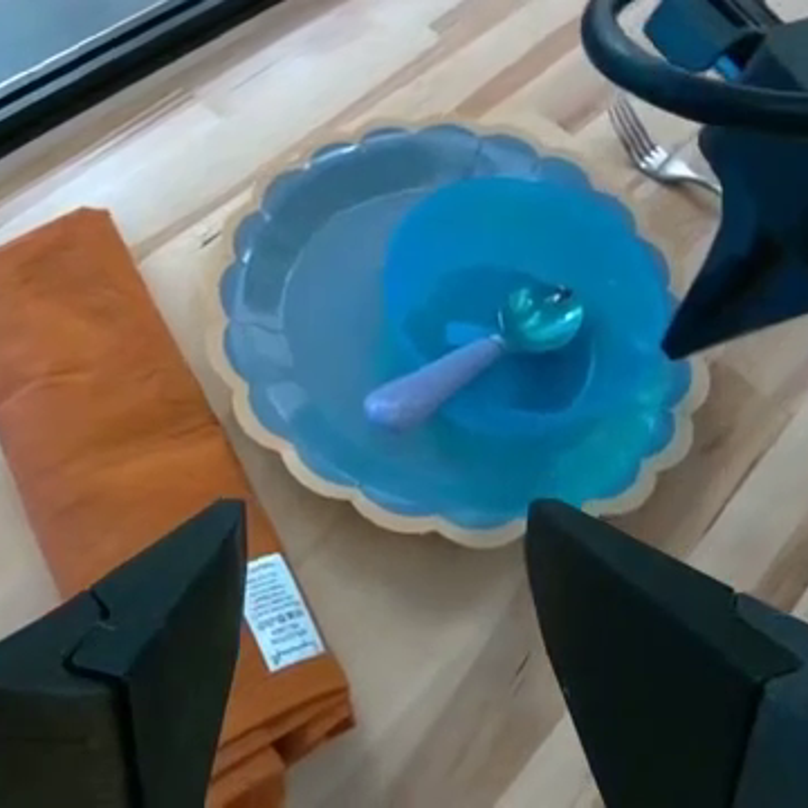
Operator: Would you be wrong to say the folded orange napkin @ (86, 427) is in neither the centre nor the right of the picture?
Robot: no
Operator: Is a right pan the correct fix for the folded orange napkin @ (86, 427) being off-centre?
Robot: no
